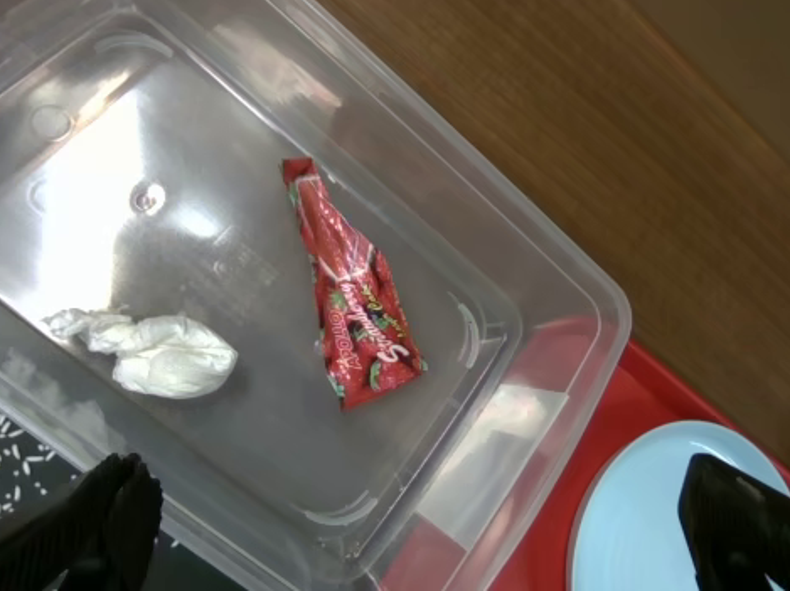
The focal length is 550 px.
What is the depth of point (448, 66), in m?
0.36
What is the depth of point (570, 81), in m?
0.39
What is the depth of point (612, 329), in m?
0.24
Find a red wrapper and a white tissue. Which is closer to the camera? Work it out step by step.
Red wrapper: pixel (373, 356), depth ≈ 29.6 cm
White tissue: pixel (174, 357), depth ≈ 24.7 cm
Depths: 24.7 < 29.6
Closer to the camera: white tissue
